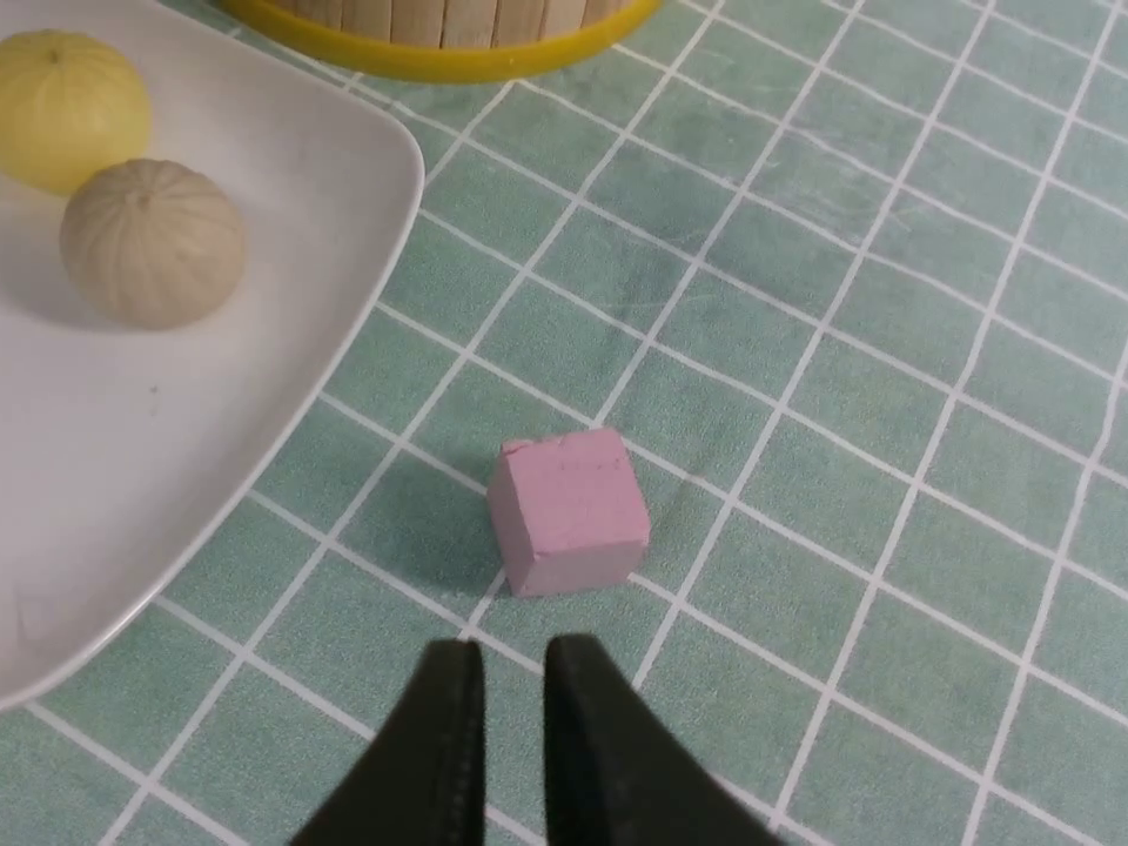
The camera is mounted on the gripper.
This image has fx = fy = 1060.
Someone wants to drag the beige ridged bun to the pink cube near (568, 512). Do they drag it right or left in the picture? Right
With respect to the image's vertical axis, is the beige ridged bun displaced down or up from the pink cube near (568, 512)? Up
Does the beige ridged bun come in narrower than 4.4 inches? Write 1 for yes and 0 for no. 1
